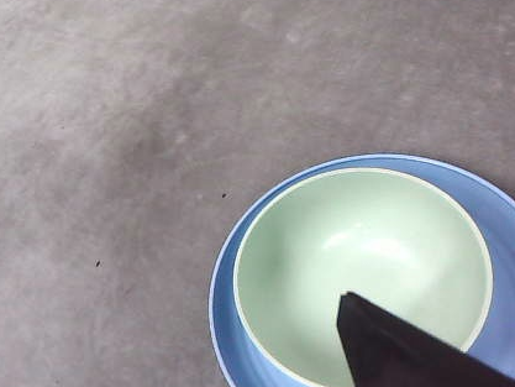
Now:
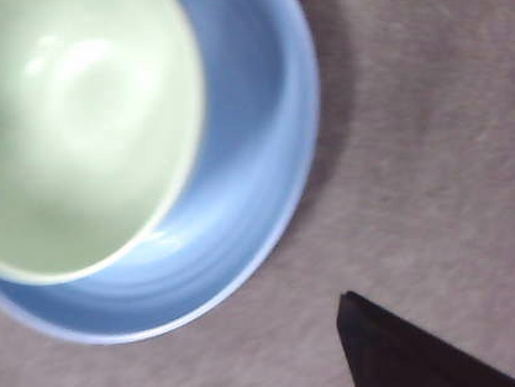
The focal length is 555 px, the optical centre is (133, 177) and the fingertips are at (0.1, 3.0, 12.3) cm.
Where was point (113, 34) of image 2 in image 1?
[405, 241]
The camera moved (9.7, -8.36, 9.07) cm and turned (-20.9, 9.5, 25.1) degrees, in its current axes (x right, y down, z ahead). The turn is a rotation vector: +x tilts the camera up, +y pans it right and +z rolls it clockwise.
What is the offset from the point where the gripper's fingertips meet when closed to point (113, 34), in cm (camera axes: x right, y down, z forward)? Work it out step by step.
Match in image 1: (405, 241)
Lens distortion: small
With the camera's turn undone = (405, 241) rotated by (20.9, -9.5, -25.1) degrees = (270, -60)
Shift in x = 270 - 113 = 157 px
Pixels from centre = 270 - 133 = 137 px
Depth = (focal length · move right - pixels from centre · move ahead) / shift = (555 · 9.7 - 137 · 9.07) / 157 = (5383.5 - 1242.59) / 157 = 4140.91 / 157 = 26.4 cm
Right of the camera = (x - centre x) · depth / focal length = (113 - 133) · 26.4 / 555 = -1.0 cm
Down from the camera = (y - centre y) · depth / focal length = (34 - 177) · 26.4 / 555 = -6.8 cm
Offset = (right, down, depth) - fingertips = (-1.0, -6.8, 26.4) - (0.1, 3.0, 12.3) = (-1.1, -9.8, 14.1) cm
Is that point where the fingertips would close? no
